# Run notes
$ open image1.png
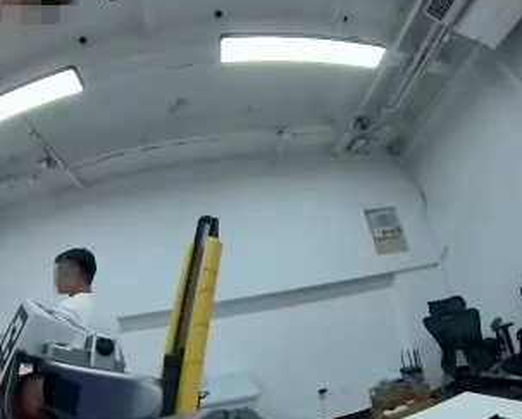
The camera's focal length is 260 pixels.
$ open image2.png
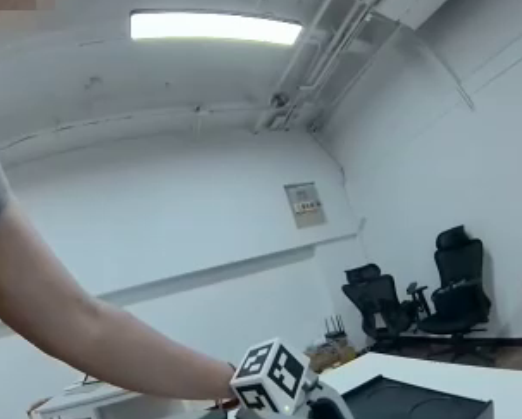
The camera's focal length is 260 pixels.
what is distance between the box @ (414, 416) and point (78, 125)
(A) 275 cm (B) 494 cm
A
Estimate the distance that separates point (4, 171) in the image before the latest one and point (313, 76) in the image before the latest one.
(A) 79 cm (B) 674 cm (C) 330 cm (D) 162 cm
C
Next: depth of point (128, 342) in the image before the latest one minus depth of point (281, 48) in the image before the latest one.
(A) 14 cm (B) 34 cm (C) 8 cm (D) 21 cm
B
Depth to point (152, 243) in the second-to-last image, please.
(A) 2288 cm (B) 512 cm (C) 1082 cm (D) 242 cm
D
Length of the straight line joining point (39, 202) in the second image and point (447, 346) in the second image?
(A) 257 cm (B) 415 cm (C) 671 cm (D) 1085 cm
B
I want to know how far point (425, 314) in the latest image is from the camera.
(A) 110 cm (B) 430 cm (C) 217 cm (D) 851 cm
C
